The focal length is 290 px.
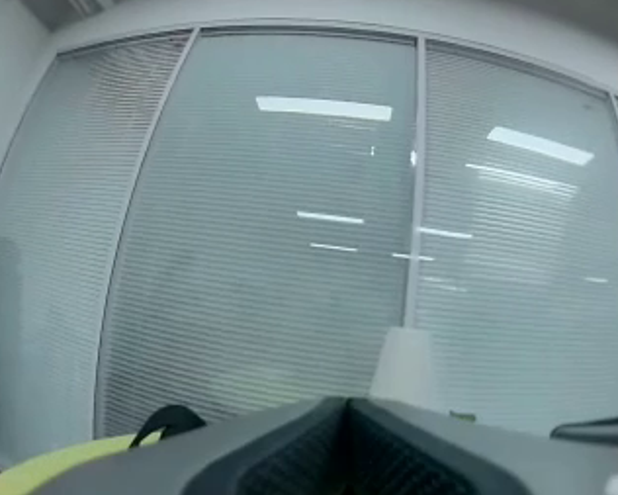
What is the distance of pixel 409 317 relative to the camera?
90.6 centimetres

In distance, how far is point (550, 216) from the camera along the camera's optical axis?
95.9 centimetres

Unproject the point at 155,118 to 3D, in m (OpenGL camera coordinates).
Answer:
(-0.687, 0.571, -1.188)

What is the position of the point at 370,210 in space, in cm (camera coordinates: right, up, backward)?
(21.6, 13.2, -101.6)

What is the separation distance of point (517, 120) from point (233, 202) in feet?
4.116

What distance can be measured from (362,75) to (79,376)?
1701 mm

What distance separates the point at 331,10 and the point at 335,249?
1.246m

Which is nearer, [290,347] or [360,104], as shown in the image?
[290,347]

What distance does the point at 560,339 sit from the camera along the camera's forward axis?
0.849m

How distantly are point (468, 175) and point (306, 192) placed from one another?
626mm

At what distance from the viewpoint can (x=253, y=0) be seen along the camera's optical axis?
4.385 ft

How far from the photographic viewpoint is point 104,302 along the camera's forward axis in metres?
1.012

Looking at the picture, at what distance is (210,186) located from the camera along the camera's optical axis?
3.569 feet

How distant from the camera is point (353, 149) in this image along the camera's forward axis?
107.7 cm

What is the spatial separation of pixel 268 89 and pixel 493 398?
148.5 centimetres

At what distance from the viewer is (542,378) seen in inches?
32.47

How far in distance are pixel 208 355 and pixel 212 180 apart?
0.632 m

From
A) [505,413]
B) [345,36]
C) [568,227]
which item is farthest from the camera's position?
[345,36]

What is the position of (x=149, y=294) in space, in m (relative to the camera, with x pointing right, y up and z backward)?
(-0.581, -0.168, -1.008)

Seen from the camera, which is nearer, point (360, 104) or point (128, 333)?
point (128, 333)

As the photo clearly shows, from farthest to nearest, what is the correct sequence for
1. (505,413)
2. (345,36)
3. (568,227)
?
(345,36) > (568,227) > (505,413)

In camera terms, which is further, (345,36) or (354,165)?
(345,36)

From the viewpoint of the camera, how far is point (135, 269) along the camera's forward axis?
3.396 feet
